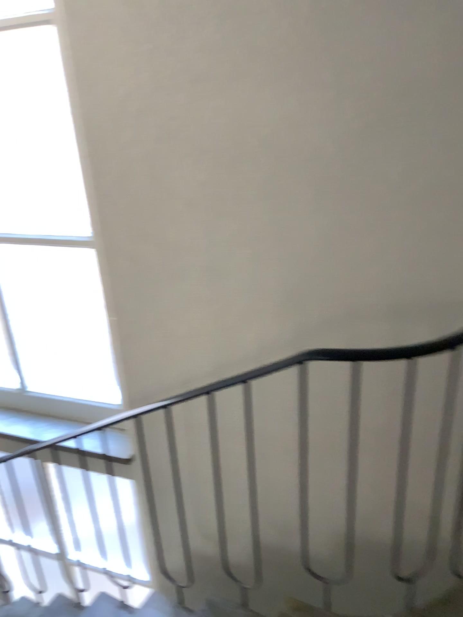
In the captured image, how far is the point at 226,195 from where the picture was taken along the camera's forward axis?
66.9 inches

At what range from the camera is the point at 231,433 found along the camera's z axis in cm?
209

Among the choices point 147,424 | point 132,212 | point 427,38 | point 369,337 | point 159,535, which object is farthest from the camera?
point 159,535

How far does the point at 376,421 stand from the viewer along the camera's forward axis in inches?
71.5

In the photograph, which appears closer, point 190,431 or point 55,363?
point 190,431

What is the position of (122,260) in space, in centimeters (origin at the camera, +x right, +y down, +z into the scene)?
(-41, -16, 196)

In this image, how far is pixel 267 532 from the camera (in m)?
2.22

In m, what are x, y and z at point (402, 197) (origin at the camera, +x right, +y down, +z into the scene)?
(0.51, -0.31, 1.50)

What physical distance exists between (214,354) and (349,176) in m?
0.83

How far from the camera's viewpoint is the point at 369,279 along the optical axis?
1641 mm

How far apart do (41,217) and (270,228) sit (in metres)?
1.20

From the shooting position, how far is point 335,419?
1.88m

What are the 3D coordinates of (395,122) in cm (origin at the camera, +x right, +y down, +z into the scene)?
(46, -50, 143)

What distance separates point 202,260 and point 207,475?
0.99 meters

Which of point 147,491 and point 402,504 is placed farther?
point 147,491

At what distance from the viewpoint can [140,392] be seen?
2191 mm

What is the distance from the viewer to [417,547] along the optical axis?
1.93m

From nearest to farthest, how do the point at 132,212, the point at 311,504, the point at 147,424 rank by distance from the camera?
the point at 132,212 < the point at 311,504 < the point at 147,424

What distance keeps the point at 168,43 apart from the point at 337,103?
558 millimetres

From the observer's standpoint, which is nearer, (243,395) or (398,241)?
(398,241)

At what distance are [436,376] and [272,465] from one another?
769 millimetres

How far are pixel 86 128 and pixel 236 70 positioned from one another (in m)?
0.59

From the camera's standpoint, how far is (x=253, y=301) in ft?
5.96
